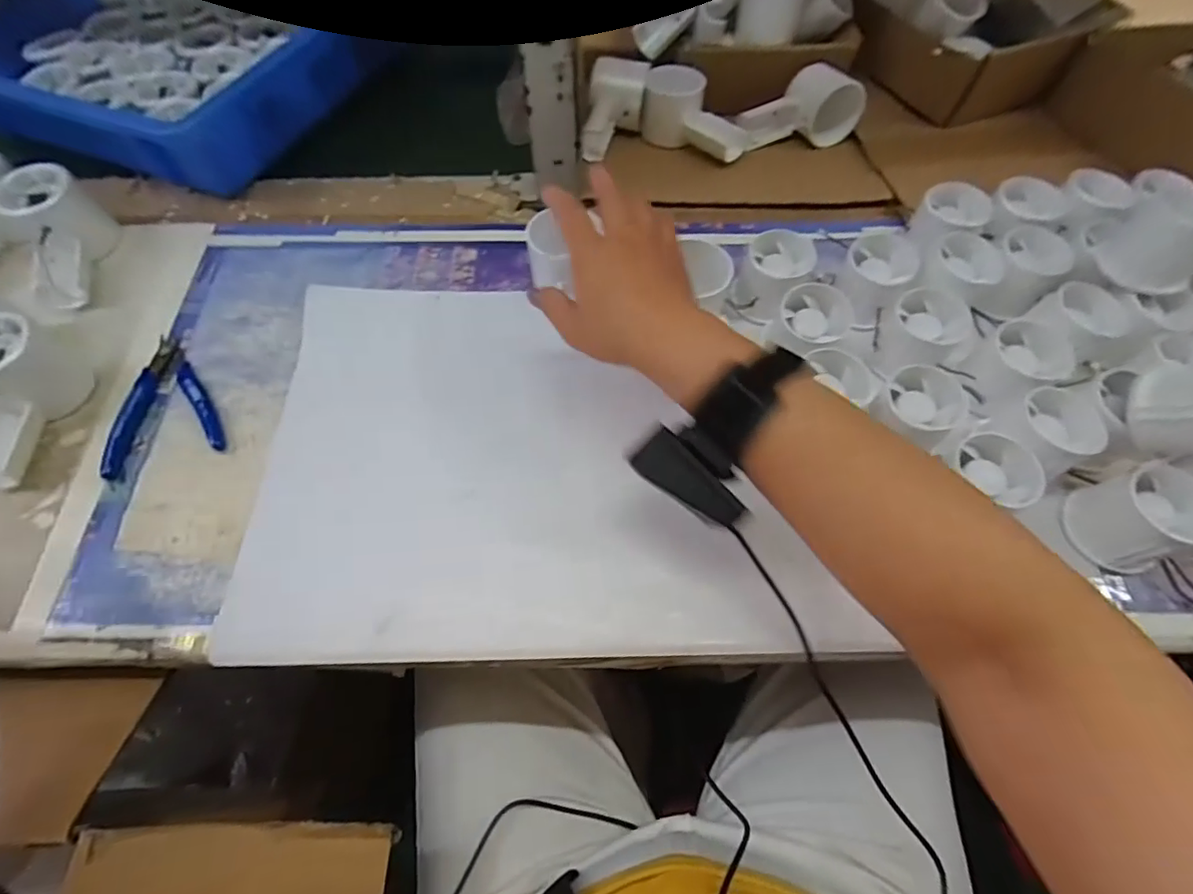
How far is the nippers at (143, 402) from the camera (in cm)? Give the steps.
Endpoints: (99, 468), (225, 432)
Actual size ≈ 9.8 cm
Size in the image = sqrt((225 - 99)^2 + (468 - 432)^2) = 131 px
Focal length ≈ 540 px
Depth = focal length * actual size / size in the image = 540 * 9.8 / 131 = 40.4 cm
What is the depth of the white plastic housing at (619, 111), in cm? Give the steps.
Endpoints: (617, 57), (599, 162)
Actual size ≈ 10.5 cm
Size in the image = sqrt((617 - 599)^2 + (162 - 57)^2) = 107 px
Depth = focal length * actual size / size in the image = 540 * 10.5 / 107 = 53.0 cm
